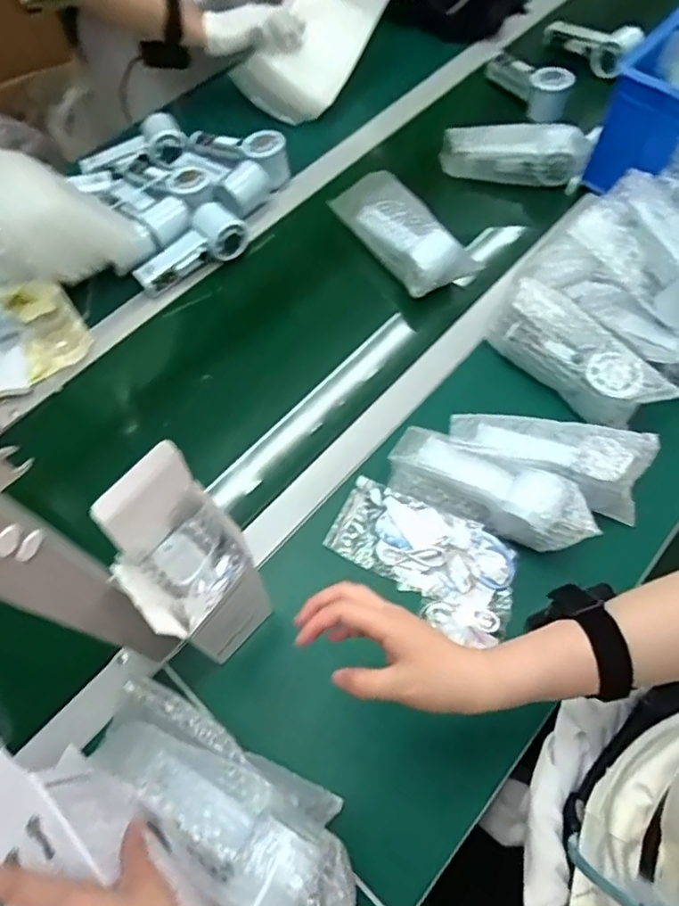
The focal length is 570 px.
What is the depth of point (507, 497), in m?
0.558
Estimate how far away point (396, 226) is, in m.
0.734
